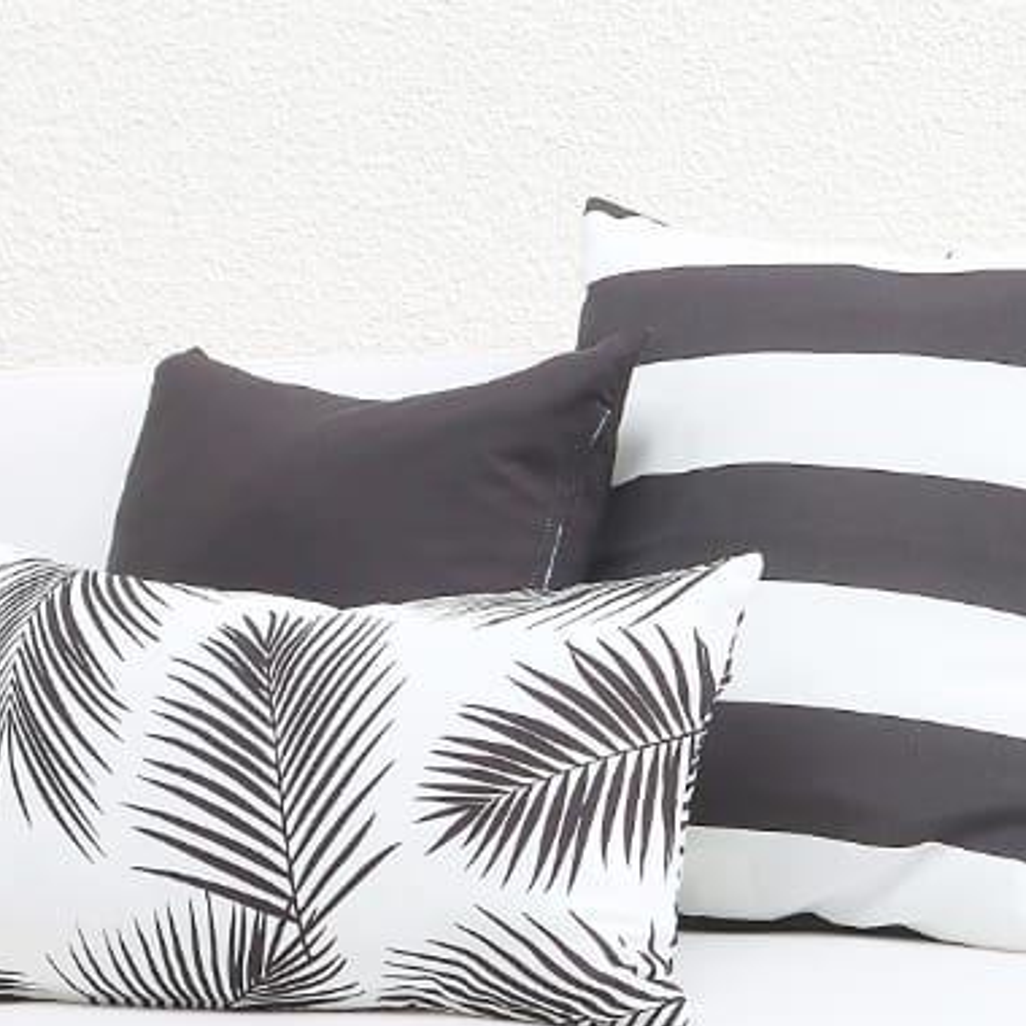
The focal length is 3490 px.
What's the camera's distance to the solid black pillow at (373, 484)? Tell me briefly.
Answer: Somewhere near 8 feet.
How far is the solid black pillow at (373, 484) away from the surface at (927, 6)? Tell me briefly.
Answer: approx 2 feet
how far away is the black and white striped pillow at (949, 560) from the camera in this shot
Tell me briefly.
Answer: Looks like 8 feet.
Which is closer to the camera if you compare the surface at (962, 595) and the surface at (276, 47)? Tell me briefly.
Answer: the surface at (962, 595)
